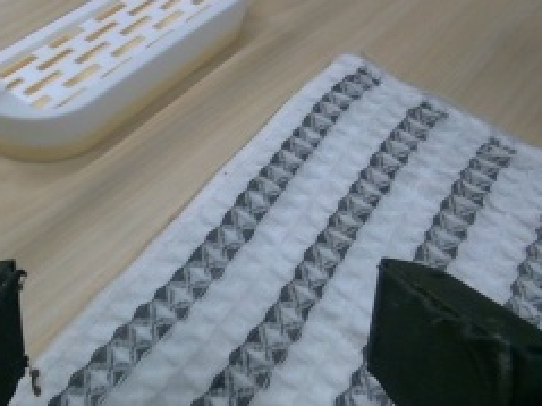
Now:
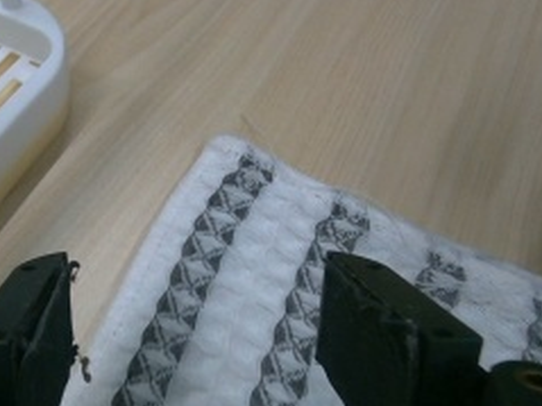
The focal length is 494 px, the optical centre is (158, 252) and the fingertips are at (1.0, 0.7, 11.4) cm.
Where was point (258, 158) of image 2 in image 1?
[371, 70]
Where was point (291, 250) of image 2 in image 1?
[387, 122]
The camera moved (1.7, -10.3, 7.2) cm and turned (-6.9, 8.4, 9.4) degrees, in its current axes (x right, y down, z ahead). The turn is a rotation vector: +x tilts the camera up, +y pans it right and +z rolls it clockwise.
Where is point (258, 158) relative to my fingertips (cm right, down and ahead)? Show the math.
In image 1: (371, 70)
Lens distortion: small
With the camera's turn undone = (371, 70) rotated by (6.9, -8.4, -9.4) degrees = (262, -18)
Disparity in y = -18 − 158 = -176 px
Pixels from centre = -18 − 252 = -270 px
Depth = (focal length × move down − pixels from centre × move ahead) / disparity = (494 × (-10.3) − (-270) × 7.2) / (-176) = (-5088.2 − (-1944)) / (-176) = -3144.2 / (-176) = 17.9 cm
Right of the camera = (x − centre x) × depth / focal length = (258 − 158) × 17.9 / 494 = 3.6 cm
Down from the camera = (y − centre y) × depth / focal length = (158 − 252) × 17.9 / 494 = -3.4 cm
Offset = (right, down, depth) − fingertips = (3.6, -3.4, 17.9) − (1.0, 0.7, 11.4) = (2.6, -4.1, 6.5) cm
Between the fingers? no
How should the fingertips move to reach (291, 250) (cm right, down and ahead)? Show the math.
In image 1: (387, 122)
Lens distortion: small
With the camera's turn undone = (387, 122) rotated by (6.9, -8.4, -9.4) degrees = (284, 35)
Disparity in y = 35 − 250 = -215 px
Pixels from centre = 35 − 252 = -217 px
Depth = (focal length × move down − pixels from centre × move ahead) / disparity = (494 × (-10.3) − (-217) × 7.2) / (-215) = (-5088.2 − (-1562.4)) / (-215) = -3525.8 / (-215) = 16.4 cm
Right of the camera = (x − centre x) × depth / focal length = (291 − 158) × 16.4 / 494 = 4.4 cm
Down from the camera = (y − centre y) × depth / focal length = (250 − 252) × 16.4 / 494 = -0.1 cm
Offset = (right, down, depth) − fingertips = (4.4, -0.1, 16.4) − (1.0, 0.7, 11.4) = (3.4, -0.8, 5.0) cm
Between the fingers? no
